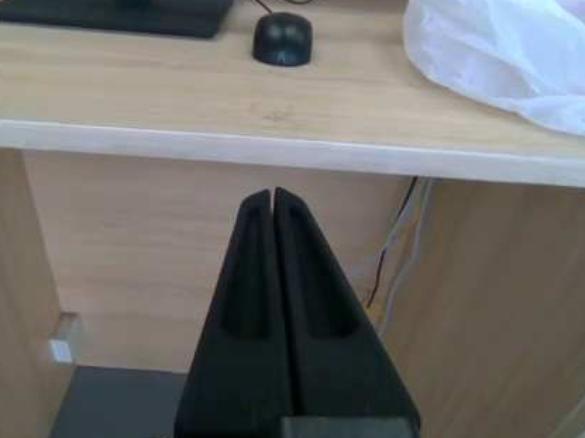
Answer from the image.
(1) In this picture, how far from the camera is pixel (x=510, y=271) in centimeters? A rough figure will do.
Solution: Roughly 64 centimetres.
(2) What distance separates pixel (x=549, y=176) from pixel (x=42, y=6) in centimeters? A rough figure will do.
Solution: Around 45 centimetres, point to point.
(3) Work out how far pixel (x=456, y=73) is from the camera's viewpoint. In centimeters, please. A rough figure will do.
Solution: 34 centimetres.
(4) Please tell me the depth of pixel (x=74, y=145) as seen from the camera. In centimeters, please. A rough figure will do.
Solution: 27 centimetres from the camera.
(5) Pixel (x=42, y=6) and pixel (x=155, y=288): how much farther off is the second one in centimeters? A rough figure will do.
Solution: Pixel (x=155, y=288) is 63 centimetres farther back.
